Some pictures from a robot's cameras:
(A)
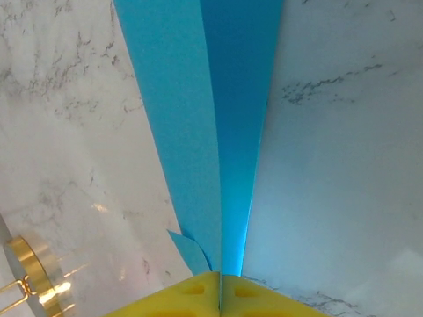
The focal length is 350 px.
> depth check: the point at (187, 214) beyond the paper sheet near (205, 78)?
yes
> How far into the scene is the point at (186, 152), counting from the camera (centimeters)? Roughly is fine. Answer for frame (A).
15 centimeters
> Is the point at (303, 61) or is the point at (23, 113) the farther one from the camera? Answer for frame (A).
the point at (23, 113)
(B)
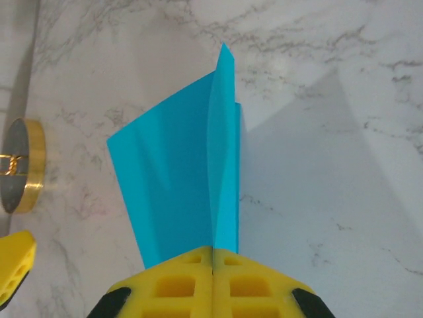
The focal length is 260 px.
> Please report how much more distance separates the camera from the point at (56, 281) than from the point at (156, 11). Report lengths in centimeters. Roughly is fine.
8 centimeters
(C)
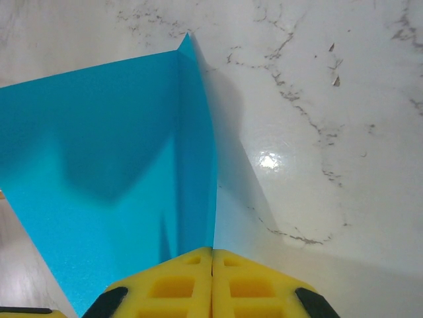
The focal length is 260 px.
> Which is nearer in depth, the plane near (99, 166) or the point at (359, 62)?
the point at (359, 62)
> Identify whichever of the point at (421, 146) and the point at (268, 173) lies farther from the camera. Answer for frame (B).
the point at (268, 173)
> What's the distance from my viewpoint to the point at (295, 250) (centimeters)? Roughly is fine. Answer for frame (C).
9 centimeters
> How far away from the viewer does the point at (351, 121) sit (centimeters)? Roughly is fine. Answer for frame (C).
7 centimeters
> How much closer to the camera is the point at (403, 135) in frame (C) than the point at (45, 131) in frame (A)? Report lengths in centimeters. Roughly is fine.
22 centimeters
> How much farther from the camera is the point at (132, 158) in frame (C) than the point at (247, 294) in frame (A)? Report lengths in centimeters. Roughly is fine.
4 centimeters
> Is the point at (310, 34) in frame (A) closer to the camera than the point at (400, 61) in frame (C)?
no
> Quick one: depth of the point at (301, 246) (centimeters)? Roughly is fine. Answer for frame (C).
8 centimeters
